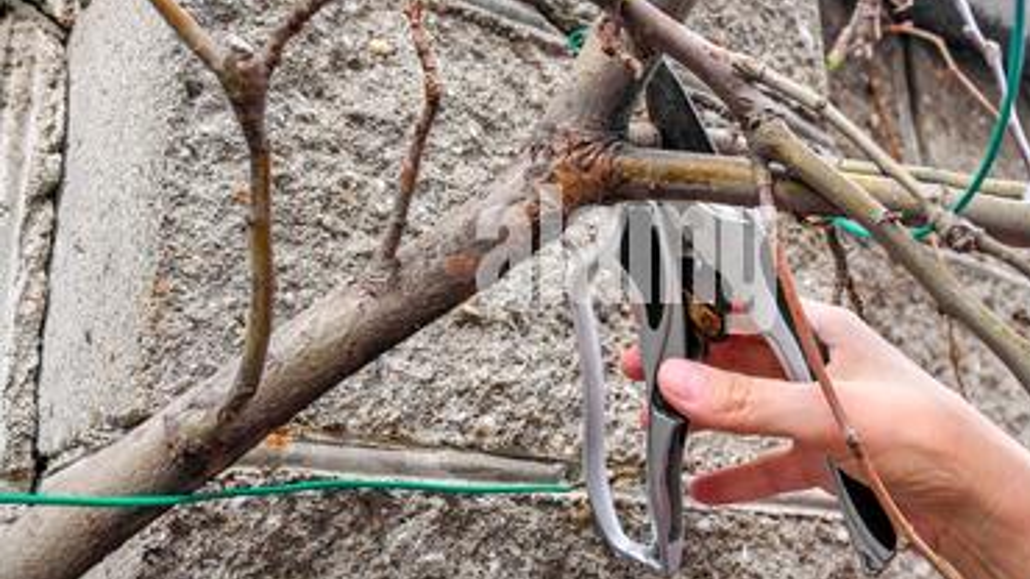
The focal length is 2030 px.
Q1. Is the gap between the camera and the thin twig @ (861, 452) smaller than 0.3 meters? Answer in JSON.
A1. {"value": false}

Q2. What's the depth of the tree branch @ (886, 190) in this frame, in meters? Answer in JSON.
A2. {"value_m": 0.738}

Q3. Which is the far one, pixel (40, 73) or pixel (254, 62)? Answer in JSON.
A3. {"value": "pixel (40, 73)"}

